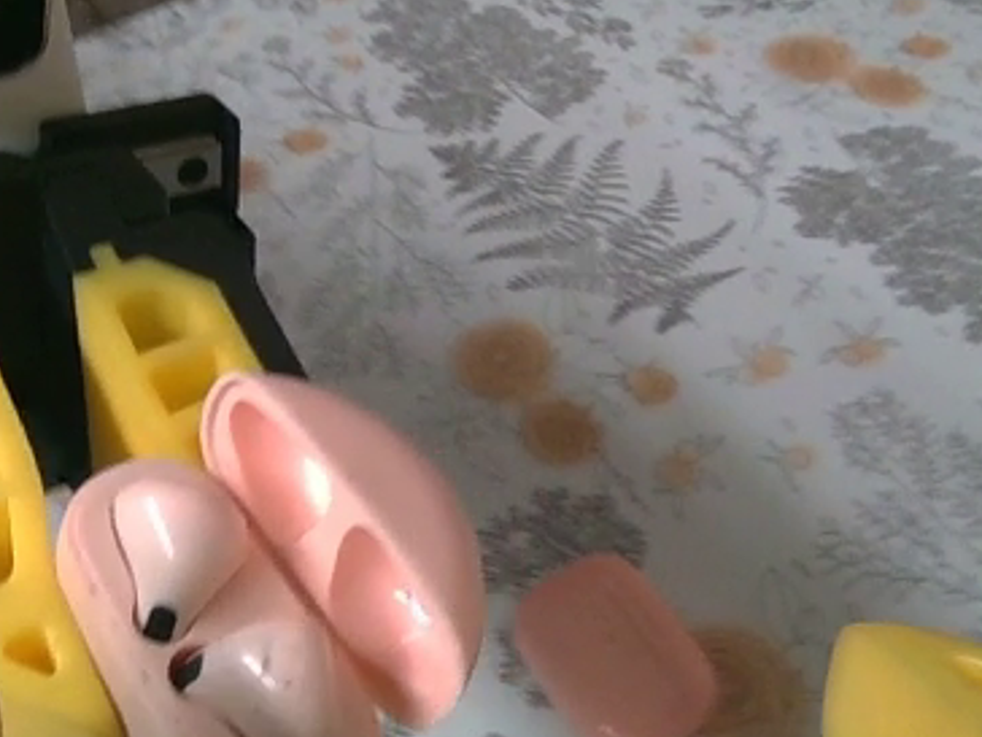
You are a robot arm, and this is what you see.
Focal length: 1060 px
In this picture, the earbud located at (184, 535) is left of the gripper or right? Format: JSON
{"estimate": "left"}
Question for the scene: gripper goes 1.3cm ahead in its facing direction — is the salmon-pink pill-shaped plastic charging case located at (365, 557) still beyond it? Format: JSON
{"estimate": true}
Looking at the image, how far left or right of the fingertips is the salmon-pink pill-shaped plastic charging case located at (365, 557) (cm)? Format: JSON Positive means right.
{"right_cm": -0.5}
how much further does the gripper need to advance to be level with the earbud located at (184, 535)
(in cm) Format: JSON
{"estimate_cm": 2.5}
